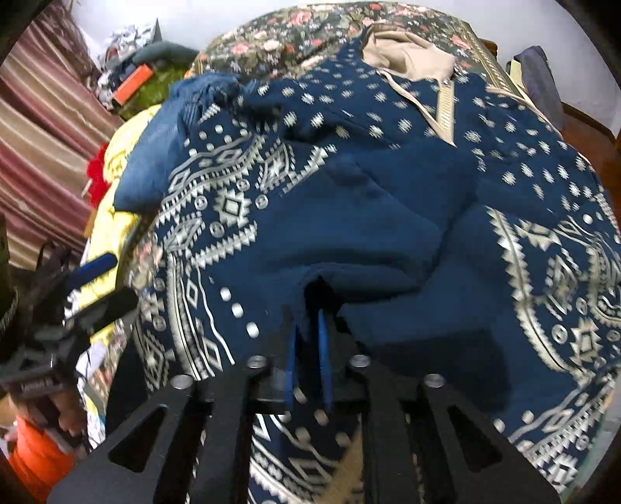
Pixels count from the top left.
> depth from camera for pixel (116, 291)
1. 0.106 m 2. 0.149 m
1. 0.106 m
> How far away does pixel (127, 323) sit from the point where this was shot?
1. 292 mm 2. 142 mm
1. 292 mm
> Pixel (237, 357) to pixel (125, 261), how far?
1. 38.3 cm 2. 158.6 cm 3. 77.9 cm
1. 38.3 cm
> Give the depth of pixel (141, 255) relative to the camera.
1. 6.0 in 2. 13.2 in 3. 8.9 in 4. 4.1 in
2. 13.2 in
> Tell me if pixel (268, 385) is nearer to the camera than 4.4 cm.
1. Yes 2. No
2. No
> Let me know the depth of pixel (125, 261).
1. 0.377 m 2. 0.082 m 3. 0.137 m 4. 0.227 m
1. 0.377 m
